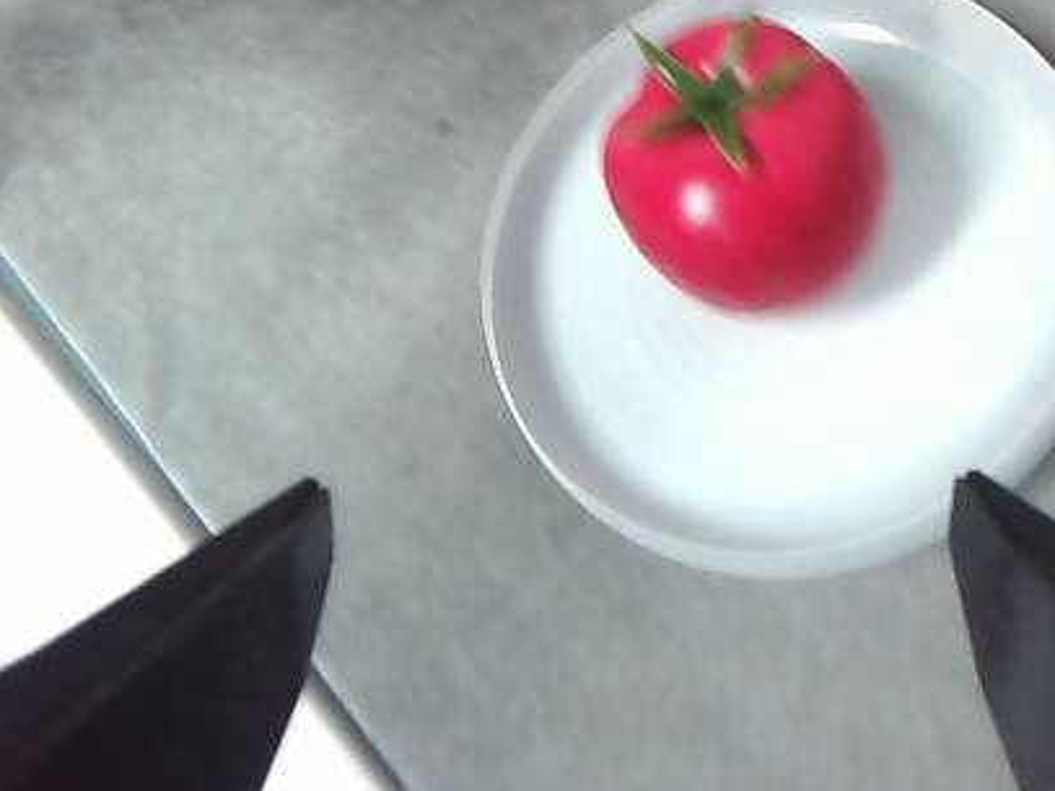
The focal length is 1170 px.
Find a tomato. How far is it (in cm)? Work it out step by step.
Location: (742, 159)
Edge pixels: (701, 296), (789, 32)
Size in the image = √((789 - 701)² + (296 - 32)²) = 278 px
Physical size ≈ 7.6 cm
Distance = focal length · physical size / size in the image = 1170 · 7.6 / 278 = 32.0 cm
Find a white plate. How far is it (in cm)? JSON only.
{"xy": [794, 442], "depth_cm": 33.3}
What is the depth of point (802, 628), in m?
0.32
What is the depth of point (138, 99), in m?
0.48
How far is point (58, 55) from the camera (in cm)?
50.9
